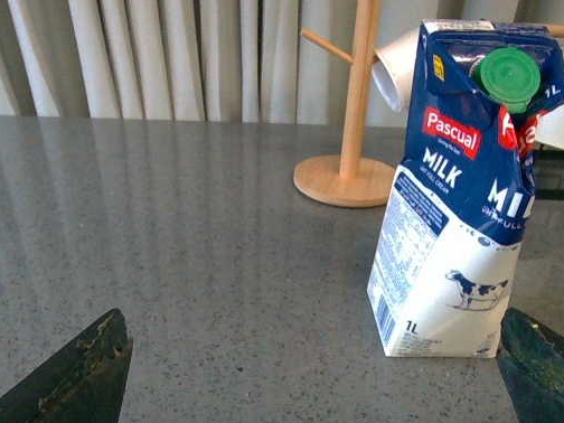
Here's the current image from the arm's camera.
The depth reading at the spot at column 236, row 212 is 0.465 m.
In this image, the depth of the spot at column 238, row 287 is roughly 0.354 m.
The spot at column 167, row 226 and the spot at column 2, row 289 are 0.150 m apart.
